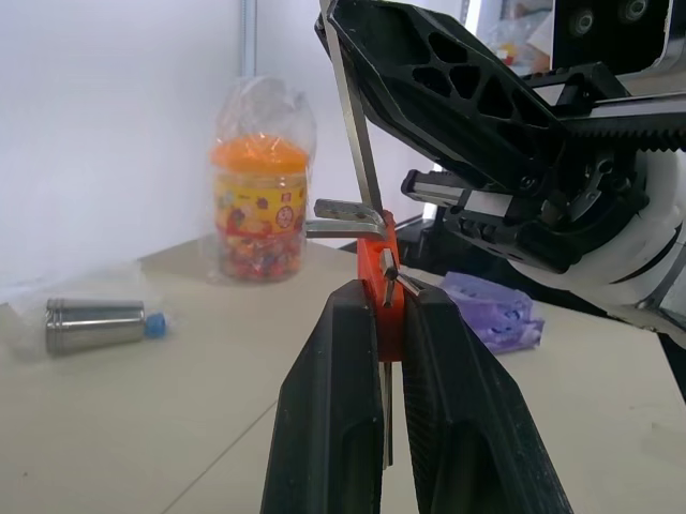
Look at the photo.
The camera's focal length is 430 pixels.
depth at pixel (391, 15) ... 8.8 centimetres
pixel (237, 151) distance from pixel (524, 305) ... 44.0 centimetres
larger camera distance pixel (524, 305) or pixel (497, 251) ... Pixel (524, 305)
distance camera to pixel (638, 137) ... 10.0 centimetres
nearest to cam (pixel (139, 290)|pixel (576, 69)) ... Pixel (576, 69)
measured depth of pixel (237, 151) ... 58.5 centimetres
